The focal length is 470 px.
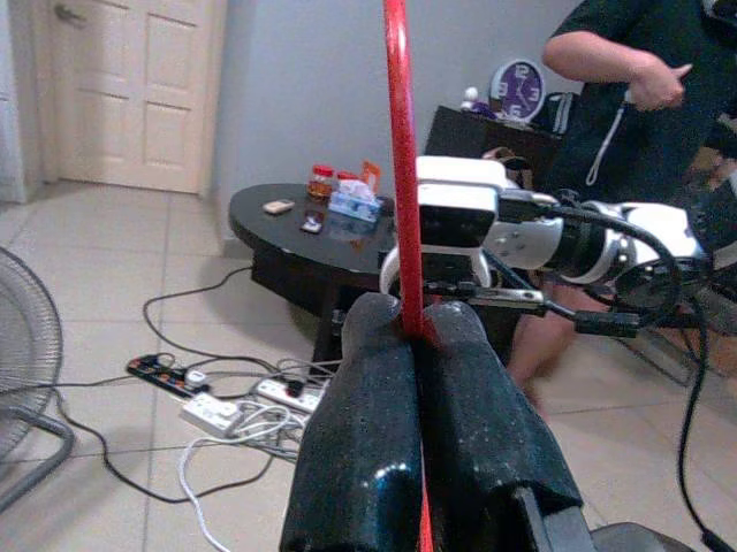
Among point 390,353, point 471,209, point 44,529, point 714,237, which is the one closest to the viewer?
point 390,353

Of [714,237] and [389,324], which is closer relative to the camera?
[389,324]

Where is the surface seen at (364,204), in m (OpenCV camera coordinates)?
(-0.026, -0.250, 1.642)

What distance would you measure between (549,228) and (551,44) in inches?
36.27

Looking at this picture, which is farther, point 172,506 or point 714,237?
point 172,506

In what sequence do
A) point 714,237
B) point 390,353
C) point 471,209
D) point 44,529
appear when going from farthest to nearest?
point 44,529
point 714,237
point 471,209
point 390,353

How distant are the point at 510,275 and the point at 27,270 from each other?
2.996 ft

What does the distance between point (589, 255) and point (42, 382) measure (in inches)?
39.45

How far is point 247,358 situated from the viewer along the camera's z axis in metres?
1.39

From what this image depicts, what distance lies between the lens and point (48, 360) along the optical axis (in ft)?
2.98

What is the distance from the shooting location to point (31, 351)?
87.5 centimetres

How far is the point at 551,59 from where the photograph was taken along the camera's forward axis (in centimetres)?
106.1

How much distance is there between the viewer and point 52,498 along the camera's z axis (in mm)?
888

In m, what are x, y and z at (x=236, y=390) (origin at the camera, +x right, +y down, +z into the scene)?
(-0.366, 0.313, 1.261)

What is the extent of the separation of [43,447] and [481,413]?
3.925 feet

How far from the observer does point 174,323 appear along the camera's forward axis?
4.687 ft

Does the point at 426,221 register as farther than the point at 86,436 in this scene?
No

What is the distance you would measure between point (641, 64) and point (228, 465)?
47.79 inches

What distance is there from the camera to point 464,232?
232 mm

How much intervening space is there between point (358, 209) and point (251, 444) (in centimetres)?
87.0

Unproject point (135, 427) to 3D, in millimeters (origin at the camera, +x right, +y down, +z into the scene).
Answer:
(-542, 350, 1065)

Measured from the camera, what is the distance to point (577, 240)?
0.33 m

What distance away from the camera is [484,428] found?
0.201ft
